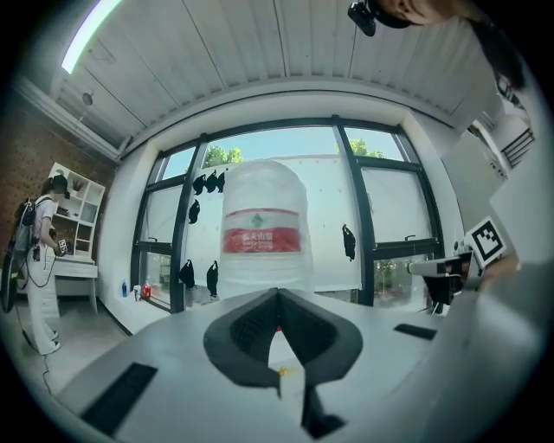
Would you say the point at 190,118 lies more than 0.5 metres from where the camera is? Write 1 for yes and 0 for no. 1
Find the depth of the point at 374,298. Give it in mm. Estimated at 804 millimetres.
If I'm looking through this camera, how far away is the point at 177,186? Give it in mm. 1391 millimetres.
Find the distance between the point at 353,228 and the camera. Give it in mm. The point at 353,228 sits about 928 millimetres away.
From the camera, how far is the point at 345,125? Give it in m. It's 1.167 metres away.
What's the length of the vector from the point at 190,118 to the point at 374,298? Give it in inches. Best guess: 107.9 inches.
